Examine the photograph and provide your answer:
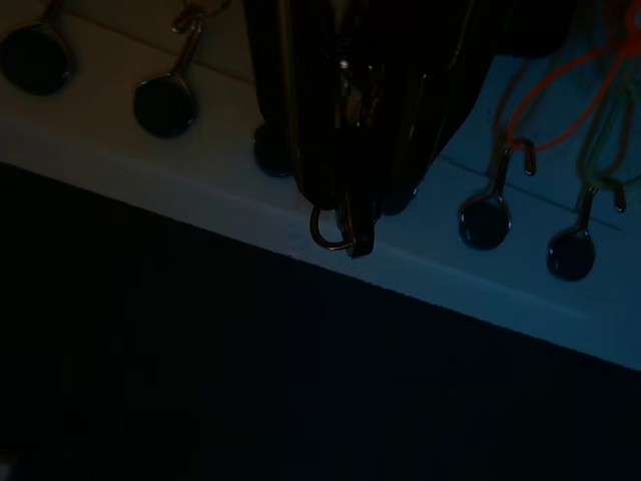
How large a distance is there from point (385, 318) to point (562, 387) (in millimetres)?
83

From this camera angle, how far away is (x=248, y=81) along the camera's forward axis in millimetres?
131

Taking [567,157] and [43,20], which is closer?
[43,20]

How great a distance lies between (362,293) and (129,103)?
0.101 meters

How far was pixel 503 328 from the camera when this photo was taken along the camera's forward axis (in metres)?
0.154

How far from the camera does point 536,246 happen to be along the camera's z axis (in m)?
0.150

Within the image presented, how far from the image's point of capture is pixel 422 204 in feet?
0.469

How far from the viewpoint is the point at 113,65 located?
125mm

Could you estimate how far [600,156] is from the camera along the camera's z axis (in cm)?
15.0

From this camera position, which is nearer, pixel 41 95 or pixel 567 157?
pixel 41 95

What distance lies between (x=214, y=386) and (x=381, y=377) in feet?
0.204

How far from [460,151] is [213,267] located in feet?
0.318

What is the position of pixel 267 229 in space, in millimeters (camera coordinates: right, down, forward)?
(-19, -6, 138)

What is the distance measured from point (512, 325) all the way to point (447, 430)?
50 millimetres

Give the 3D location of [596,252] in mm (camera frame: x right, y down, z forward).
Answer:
(108, 2, 154)

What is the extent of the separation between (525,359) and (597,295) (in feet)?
0.126

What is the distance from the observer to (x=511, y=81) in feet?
0.468

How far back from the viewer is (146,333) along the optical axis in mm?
139

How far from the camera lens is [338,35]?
0.210 ft

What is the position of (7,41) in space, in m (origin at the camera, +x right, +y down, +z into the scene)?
(-0.095, -0.062, 0.119)
